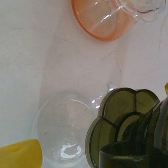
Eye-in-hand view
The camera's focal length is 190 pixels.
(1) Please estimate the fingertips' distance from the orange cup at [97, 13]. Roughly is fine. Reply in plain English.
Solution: Right now, the orange cup at [97, 13] is 24cm from the gripper tips.
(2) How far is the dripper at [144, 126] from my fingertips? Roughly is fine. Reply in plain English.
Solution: The straight-line distance between the gripper tips and the dripper at [144, 126] is 3cm.
